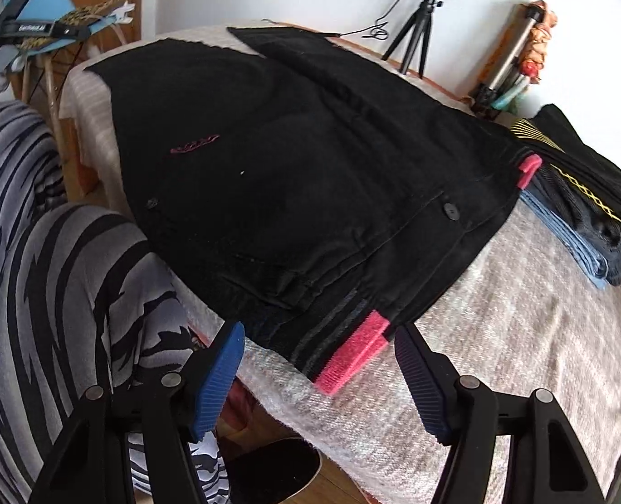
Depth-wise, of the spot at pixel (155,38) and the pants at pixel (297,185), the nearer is the pants at pixel (297,185).
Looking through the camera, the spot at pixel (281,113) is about 25.0 cm away.
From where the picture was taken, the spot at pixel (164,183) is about 18.2 cm away.
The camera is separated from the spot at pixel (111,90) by 25.9 cm.
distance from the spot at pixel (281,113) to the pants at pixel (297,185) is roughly 10.5 cm
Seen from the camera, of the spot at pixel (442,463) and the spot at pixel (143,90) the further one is the spot at pixel (143,90).
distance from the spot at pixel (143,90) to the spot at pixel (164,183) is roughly 18.5 cm
